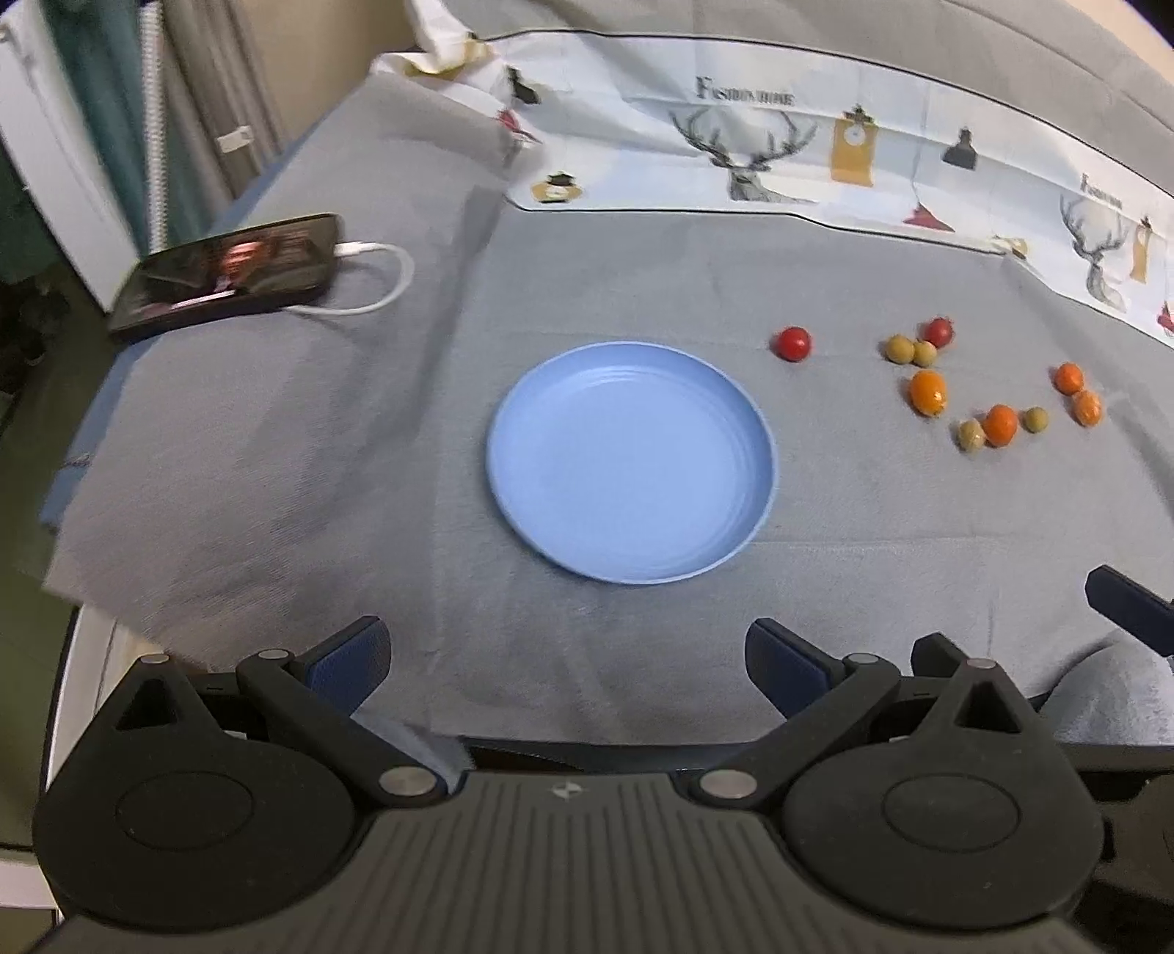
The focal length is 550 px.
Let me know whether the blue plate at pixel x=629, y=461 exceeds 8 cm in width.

yes

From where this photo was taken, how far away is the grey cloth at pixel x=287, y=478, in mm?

242 mm

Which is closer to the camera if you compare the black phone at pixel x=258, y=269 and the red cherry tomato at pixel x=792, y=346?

the black phone

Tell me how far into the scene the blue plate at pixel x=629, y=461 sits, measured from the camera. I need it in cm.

37.6 cm

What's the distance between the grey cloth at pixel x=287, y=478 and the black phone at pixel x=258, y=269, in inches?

5.1 in

